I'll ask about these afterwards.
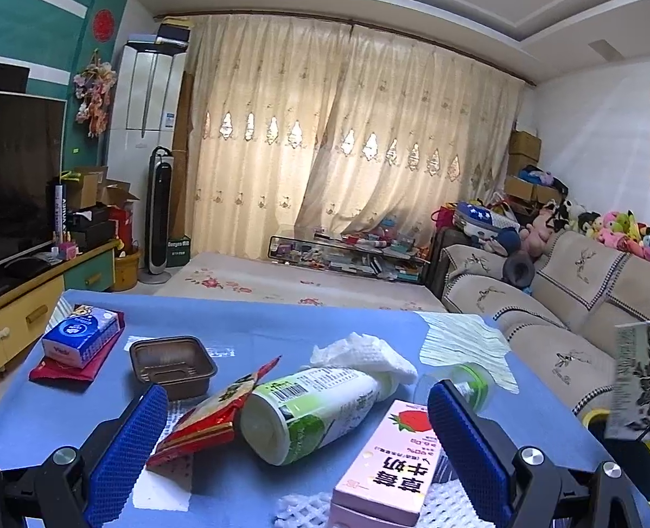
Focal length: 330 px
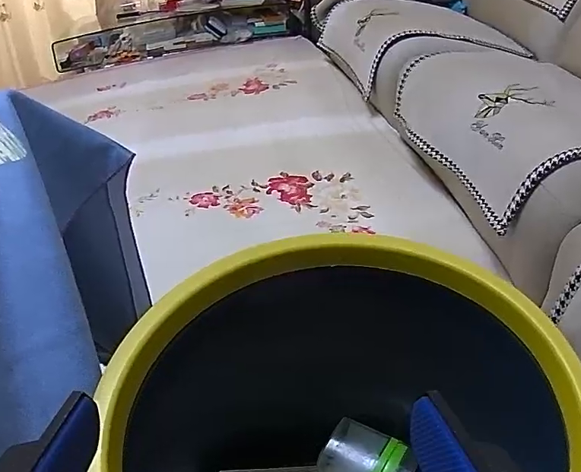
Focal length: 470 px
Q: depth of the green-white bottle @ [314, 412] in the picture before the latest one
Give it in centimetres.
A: Its depth is about 20.2cm.
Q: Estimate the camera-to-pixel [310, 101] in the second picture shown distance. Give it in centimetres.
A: The depth is 158.9cm.
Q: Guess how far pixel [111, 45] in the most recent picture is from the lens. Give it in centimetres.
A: Roughly 221.1cm.
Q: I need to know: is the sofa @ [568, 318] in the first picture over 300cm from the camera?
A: No
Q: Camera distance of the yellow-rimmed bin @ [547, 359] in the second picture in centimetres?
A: 20.4cm or so.
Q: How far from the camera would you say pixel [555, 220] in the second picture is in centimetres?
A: Roughly 71.2cm.
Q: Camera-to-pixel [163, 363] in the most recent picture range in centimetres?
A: About 22.5cm.
